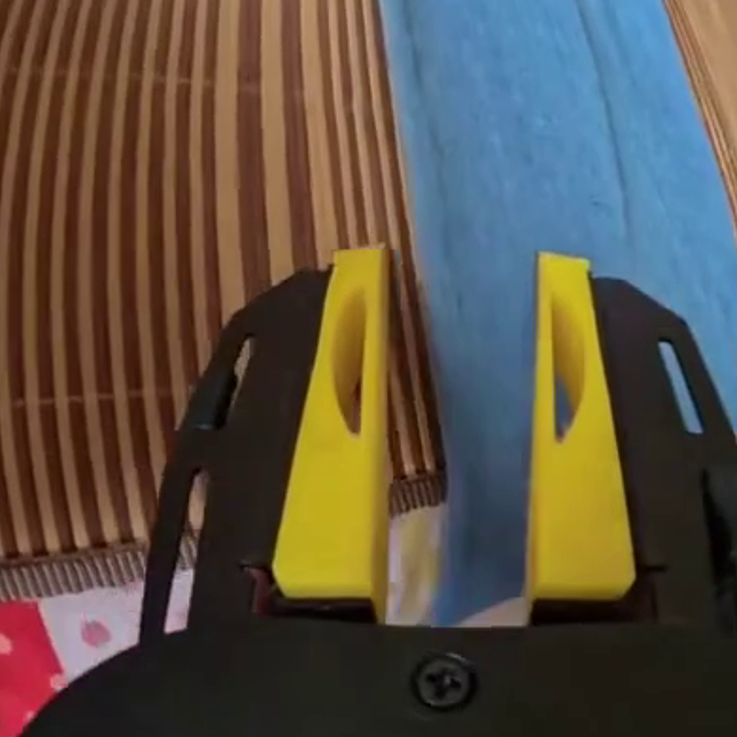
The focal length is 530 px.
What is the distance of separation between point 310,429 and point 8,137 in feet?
0.438

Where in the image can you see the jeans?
(518, 99)

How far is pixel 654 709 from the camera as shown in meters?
0.046

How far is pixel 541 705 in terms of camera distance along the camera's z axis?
0.161 ft

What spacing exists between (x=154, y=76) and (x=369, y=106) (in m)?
0.080

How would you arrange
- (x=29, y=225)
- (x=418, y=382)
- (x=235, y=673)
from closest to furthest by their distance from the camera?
(x=235, y=673) < (x=29, y=225) < (x=418, y=382)

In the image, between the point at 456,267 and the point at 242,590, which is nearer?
the point at 242,590

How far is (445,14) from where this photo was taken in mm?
201

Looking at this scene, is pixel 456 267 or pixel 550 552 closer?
pixel 550 552

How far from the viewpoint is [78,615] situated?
0.138 metres

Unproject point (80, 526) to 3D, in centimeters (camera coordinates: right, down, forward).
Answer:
(-8.0, 4.5, 13.7)

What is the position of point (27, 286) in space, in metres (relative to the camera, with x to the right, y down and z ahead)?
(-0.097, -0.019, 0.135)

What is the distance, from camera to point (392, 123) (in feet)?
0.626

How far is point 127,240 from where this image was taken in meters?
0.148

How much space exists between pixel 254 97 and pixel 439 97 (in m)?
0.079

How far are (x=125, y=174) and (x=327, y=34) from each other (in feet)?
0.318

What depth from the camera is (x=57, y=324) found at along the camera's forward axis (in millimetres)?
138

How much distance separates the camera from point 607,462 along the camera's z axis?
0.075 m
